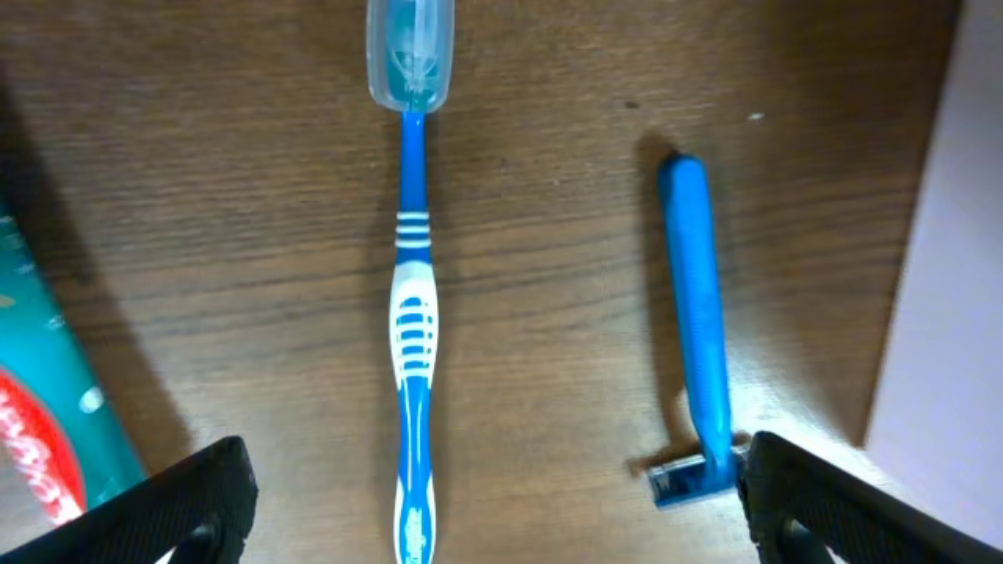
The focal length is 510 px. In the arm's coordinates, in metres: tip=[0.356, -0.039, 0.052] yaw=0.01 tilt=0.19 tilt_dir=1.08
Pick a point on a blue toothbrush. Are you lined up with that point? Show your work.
Blue toothbrush: at (409, 25)
Spot straight below the gripper: (480, 337)
Gap right in the picture ~ -0.016 m
Gap up in the picture ~ 0.081 m
Picture right, in the arm's axes = (cos(yaw), sin(yaw)) = (cos(0.01), sin(0.01)) = (1.000, 0.010)
Picture up, in the arm's axes = (-sin(yaw), cos(yaw)) = (-0.010, 1.000)
Move = gap right * picture right + gap up * picture up = -0.016 * (1.000, 0.010) + 0.081 * (-0.010, 1.000) = (-0.017, 0.081) m
Goal = tip + move = (0.356, -0.039) + (-0.017, 0.081) = (0.339, 0.042) m
Distance to move = sqrt((-0.017)**2 + 0.081**2) = 0.083 m
Lined up (within 0.02 m)? 0.083 >= 0.02, so no
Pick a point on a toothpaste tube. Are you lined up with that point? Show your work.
Toothpaste tube: at (68, 445)
Spot straight below the gripper: (480, 337)
Gap right in the picture ~ -0.108 m
Gap up in the picture ~ -0.018 m
Picture right, in the arm's axes = (cos(yaw), sin(yaw)) = (cos(0.01), sin(0.01)) = (1.000, 0.010)
Picture up, in the arm's axes = (-sin(yaw), cos(yaw)) = (-0.010, 1.000)
Move = gap right * picture right + gap up * picture up = -0.108 * (1.000, 0.010) + (-0.018) * (-0.010, 1.000) = (-0.108, -0.019) m
Goal = tip + move = (0.356, -0.039) + (-0.108, -0.019) = (0.248, -0.058) m
Distance to move = sqrt((-0.108)**2 + (-0.019)**2) = 0.110 m
Lined up (within 0.02 m)? 0.110 >= 0.02, so no
